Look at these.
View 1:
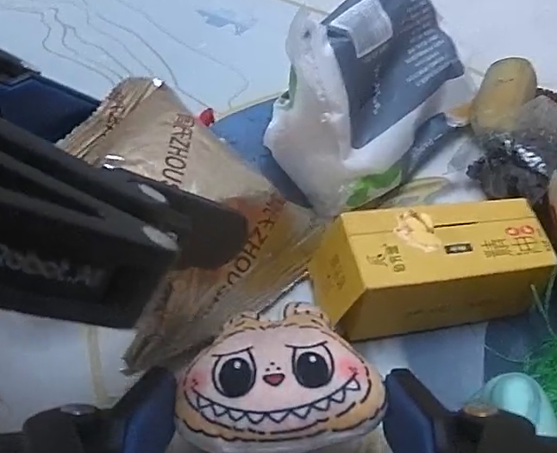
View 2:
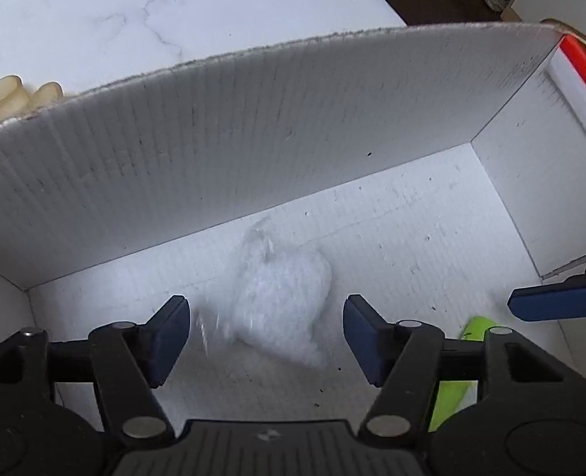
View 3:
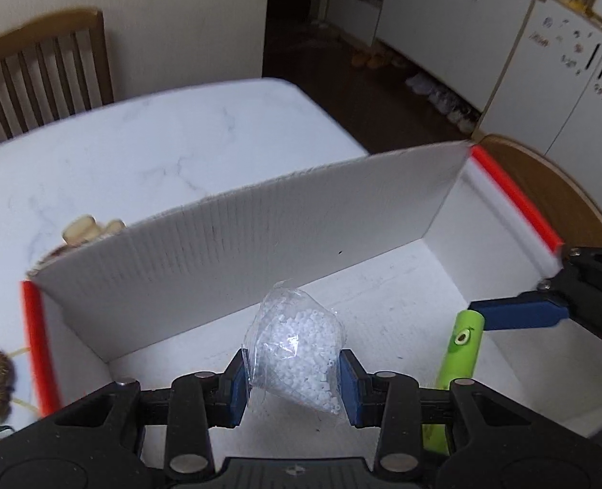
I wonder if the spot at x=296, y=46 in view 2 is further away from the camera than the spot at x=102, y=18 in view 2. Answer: no
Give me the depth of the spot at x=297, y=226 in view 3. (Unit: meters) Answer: approximately 0.204 meters
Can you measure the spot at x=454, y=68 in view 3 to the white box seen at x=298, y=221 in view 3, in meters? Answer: approximately 1.981 meters
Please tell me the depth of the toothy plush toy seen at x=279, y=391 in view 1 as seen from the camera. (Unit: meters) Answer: approximately 0.123 meters
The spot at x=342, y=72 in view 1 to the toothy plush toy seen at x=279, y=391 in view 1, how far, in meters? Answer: approximately 0.112 meters
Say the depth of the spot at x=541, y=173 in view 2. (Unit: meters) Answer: approximately 0.201 meters
